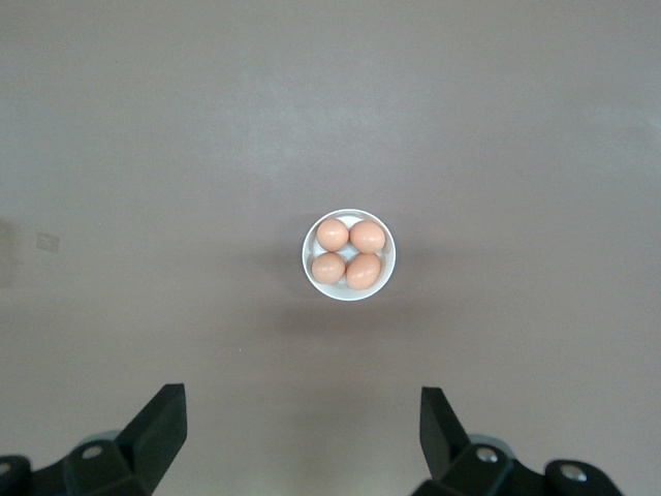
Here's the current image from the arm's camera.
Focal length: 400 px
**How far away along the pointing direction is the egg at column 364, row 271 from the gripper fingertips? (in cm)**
Looks like 35.5 cm.

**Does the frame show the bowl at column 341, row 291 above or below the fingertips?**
The bowl at column 341, row 291 appears above the fingertips in the frame.

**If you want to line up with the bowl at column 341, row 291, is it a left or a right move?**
Confirmed: right.

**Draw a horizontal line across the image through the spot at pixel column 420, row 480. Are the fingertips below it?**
No.

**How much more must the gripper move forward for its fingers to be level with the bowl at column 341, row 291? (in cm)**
About 36.6 cm.

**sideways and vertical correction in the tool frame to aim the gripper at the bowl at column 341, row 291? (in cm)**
Go 2.5 cm to the right and 3.9 cm down.

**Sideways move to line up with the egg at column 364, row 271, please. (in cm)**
My estimate is 5.4 cm to the right.

